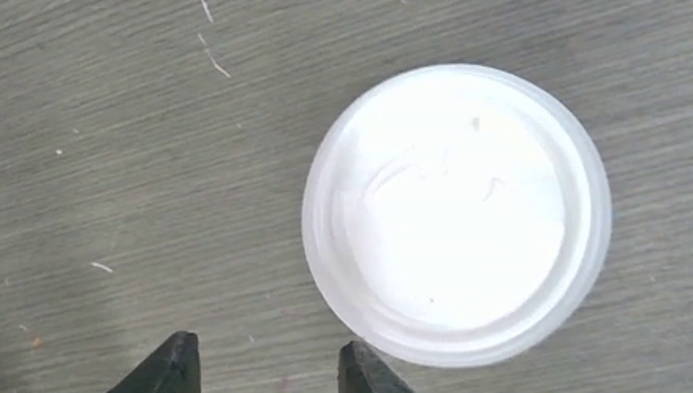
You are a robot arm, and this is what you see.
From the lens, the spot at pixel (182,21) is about 26.7 centimeters away.
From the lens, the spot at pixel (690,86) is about 24.4 centimeters away.
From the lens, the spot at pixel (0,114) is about 28.1 centimeters away.
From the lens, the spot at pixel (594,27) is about 24.7 centimeters away.
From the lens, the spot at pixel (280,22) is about 26.2 centimeters away.
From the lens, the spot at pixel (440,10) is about 25.4 centimeters away.
